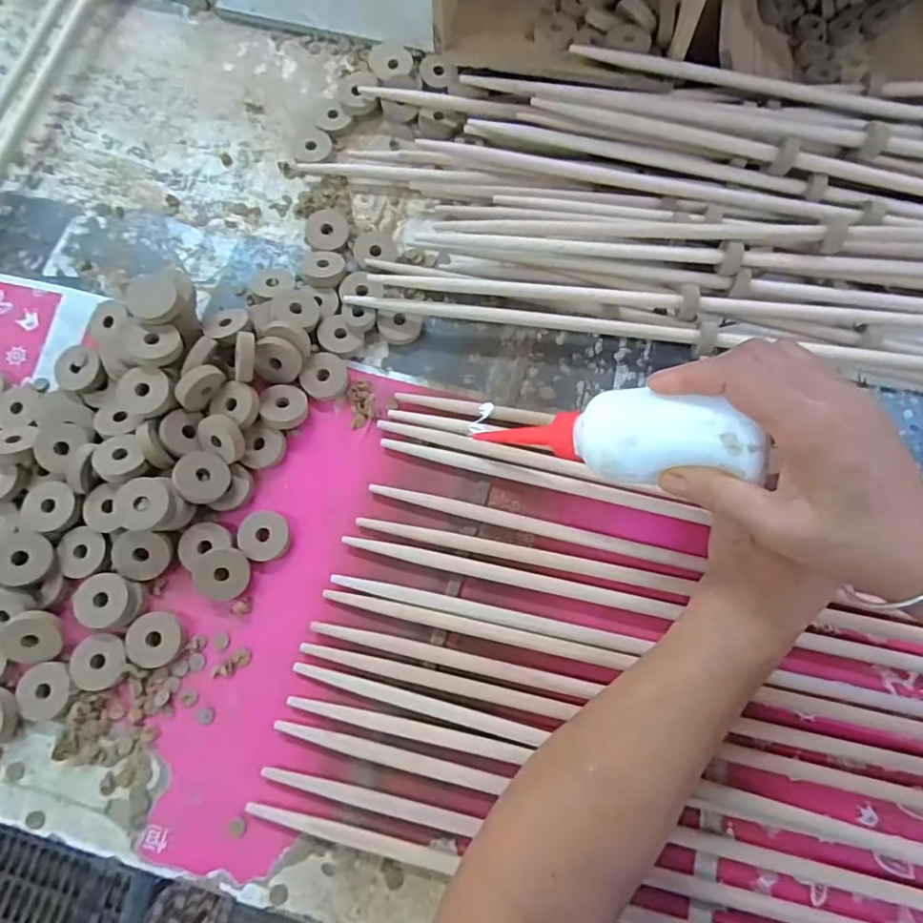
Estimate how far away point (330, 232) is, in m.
0.45
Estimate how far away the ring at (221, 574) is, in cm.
37.4
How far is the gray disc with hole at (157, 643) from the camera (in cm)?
36.5
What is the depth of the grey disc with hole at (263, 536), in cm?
38.2
